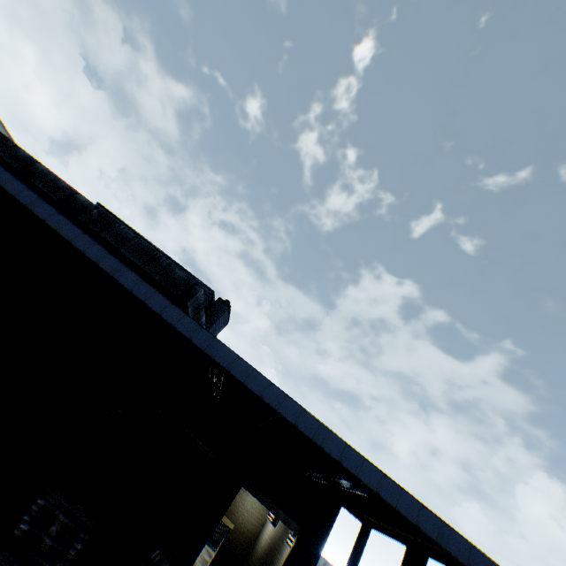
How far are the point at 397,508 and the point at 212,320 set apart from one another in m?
9.39

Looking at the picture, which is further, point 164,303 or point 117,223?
point 117,223

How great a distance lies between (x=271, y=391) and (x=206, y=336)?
1.87 m

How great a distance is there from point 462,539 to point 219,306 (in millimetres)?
10677

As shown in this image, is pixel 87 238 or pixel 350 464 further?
pixel 87 238

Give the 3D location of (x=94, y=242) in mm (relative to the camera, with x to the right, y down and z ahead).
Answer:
(-4582, -976, 6867)

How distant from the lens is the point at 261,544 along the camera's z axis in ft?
44.0

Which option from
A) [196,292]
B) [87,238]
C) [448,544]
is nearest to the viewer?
[448,544]

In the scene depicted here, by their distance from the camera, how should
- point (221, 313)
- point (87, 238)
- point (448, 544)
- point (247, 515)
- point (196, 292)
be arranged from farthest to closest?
point (247, 515)
point (221, 313)
point (196, 292)
point (87, 238)
point (448, 544)

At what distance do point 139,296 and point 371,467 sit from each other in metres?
6.16

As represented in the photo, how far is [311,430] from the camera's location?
5.84 metres

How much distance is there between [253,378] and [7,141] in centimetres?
1145

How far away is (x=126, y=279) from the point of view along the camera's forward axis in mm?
6590

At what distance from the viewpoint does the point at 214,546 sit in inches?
752

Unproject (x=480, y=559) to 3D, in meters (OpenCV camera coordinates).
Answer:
(3.74, 5.23, 5.36)

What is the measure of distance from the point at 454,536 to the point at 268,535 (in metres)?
11.3

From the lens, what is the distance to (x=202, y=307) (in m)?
9.27

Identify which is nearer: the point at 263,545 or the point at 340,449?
the point at 340,449

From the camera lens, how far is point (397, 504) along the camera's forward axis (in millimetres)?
5508

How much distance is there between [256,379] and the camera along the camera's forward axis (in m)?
6.10

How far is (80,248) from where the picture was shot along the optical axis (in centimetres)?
672

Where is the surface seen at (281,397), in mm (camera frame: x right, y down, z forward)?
(-28, 2439, 6027)

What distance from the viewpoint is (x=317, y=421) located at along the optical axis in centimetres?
595
